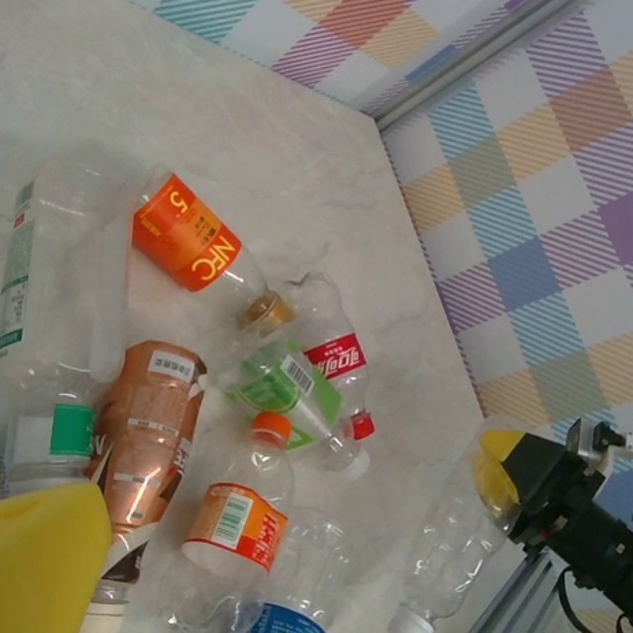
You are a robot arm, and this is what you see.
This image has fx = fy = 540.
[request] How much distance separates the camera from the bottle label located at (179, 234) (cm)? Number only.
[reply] 39.1
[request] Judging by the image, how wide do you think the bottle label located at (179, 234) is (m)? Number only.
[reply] 0.073
